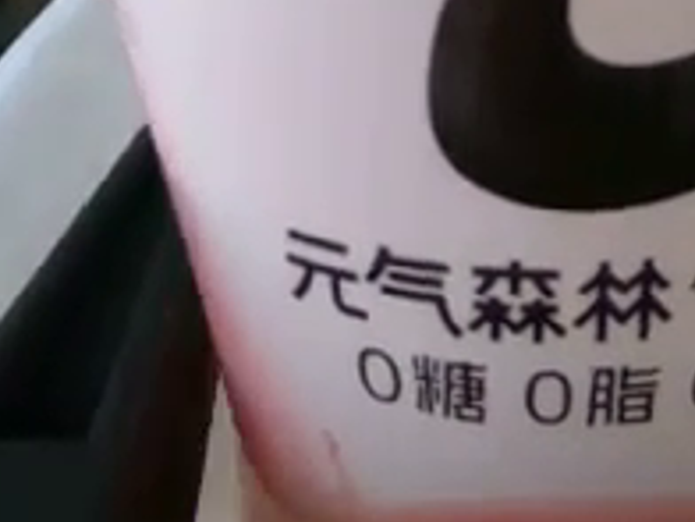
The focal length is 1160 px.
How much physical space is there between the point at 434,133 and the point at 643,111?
0.038 ft

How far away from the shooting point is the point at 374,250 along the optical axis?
71 mm

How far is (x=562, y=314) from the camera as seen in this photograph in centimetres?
7.1

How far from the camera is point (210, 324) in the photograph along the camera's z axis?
0.09m

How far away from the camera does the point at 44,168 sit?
121 mm

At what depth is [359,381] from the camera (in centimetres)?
7.9

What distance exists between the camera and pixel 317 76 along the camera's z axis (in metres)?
0.06

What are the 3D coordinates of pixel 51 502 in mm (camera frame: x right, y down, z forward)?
(-18, 15, 78)

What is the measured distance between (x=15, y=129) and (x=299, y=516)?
0.05 metres

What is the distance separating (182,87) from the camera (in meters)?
0.07

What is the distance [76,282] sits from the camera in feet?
0.31

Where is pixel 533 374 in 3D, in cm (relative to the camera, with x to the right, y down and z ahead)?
(1.2, 0.7, 7.5)

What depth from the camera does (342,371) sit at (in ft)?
0.26

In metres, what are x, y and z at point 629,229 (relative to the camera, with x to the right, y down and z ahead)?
(0.017, -0.002, 0.066)
